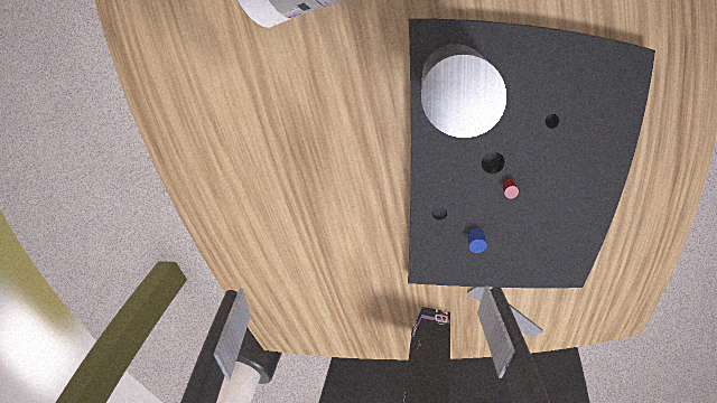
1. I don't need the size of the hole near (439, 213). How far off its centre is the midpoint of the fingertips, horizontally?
0.06 m.
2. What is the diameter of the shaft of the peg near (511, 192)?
0.01 m.
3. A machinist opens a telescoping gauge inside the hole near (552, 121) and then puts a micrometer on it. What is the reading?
0.01 m.
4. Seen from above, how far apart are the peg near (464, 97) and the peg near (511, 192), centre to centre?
0.08 m.
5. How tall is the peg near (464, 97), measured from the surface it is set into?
0.05 m.
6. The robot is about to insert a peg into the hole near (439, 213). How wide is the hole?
0.01 m.
